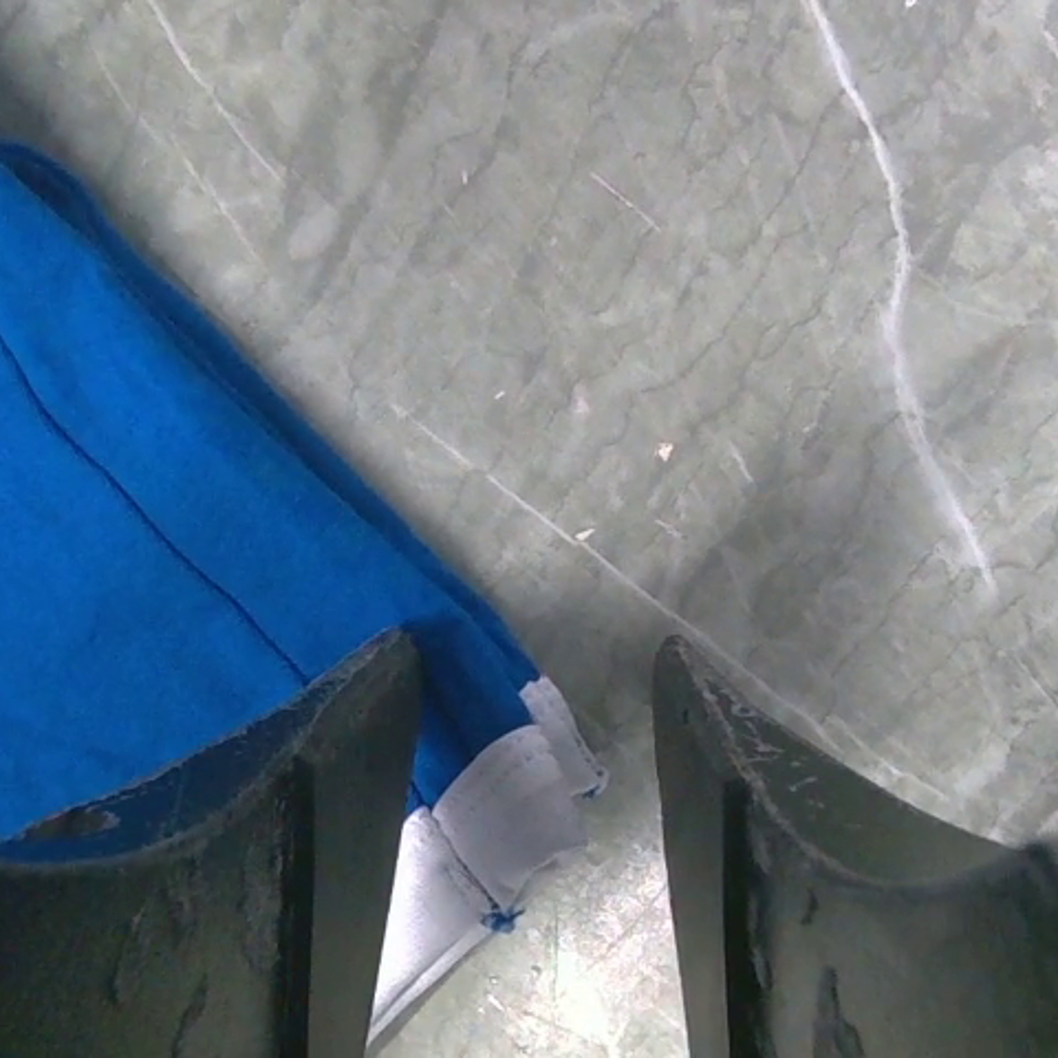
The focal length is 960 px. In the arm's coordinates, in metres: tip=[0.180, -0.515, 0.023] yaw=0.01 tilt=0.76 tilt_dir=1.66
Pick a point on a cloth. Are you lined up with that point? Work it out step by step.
Cloth: pixel (18, 552)
Spot straight below the gripper: (533, 641)
Gap right in the image ≈ -0.084 m
Gap up in the image ≈ 0.013 m
Image right, in the arm's axes = (cos(yaw), sin(yaw)) = (cos(0.01), sin(0.01)) = (1.000, 0.010)
Image up, in the arm's axes = (-sin(yaw), cos(yaw)) = (-0.010, 1.000)
Move = gap right * image right + gap up * image up = -0.084 * (1.000, 0.010) + 0.013 * (-0.010, 1.000) = (-0.084, 0.012) m
Goal = tip + move = (0.180, -0.515) + (-0.084, 0.012) = (0.096, -0.503) m
Distance to move = sqrt((-0.084)^2 + 0.012^2) = 0.085 m
Lined up (within 0.02 m)? 0.085 >= 0.02, so no
